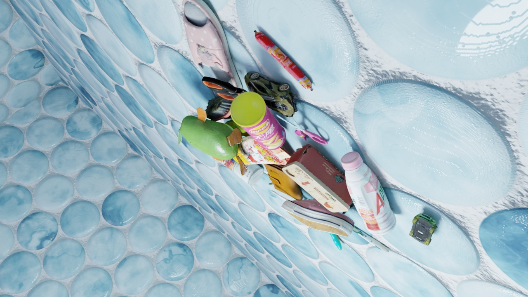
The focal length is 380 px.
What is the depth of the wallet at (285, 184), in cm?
113.2
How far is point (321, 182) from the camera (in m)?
0.845
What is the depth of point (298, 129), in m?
0.802
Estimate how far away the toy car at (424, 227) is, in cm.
75.7
